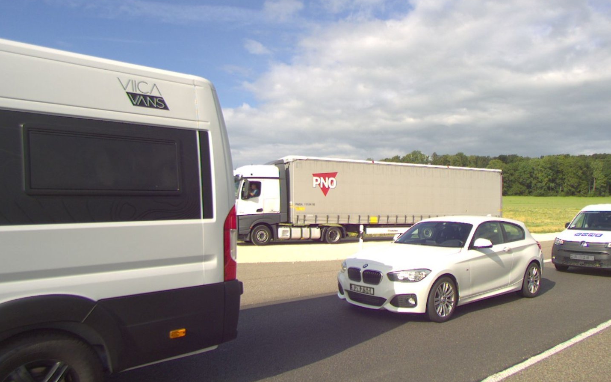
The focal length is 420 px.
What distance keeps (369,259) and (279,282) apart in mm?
3228

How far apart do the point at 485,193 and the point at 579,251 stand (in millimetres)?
15273

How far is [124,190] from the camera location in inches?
117

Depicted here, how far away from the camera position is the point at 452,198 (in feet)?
77.3

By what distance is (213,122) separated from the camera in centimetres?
344

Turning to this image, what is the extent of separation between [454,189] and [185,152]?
2247 centimetres

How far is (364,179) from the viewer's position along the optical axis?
21.6 metres

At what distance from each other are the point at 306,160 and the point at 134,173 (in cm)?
1746

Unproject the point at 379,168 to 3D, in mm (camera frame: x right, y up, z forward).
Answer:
(3892, 1114, 21945)

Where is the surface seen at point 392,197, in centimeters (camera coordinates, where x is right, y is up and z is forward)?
(460, -35, 2211)

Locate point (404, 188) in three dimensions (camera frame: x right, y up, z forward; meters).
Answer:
(5.34, 0.11, 22.45)

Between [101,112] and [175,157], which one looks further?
[175,157]

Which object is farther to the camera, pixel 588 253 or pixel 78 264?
pixel 588 253

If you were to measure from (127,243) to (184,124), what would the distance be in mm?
947

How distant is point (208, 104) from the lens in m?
3.44

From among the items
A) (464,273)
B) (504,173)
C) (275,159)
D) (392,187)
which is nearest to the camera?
(464,273)

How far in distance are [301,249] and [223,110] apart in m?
13.9

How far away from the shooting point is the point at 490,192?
2464 centimetres

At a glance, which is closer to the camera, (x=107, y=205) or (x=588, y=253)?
(x=107, y=205)

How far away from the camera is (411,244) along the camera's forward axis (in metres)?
6.52

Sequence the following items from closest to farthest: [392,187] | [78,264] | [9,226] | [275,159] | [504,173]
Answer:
[9,226] → [78,264] → [275,159] → [392,187] → [504,173]

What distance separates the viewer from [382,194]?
21.9 meters

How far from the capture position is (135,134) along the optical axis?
3064 mm
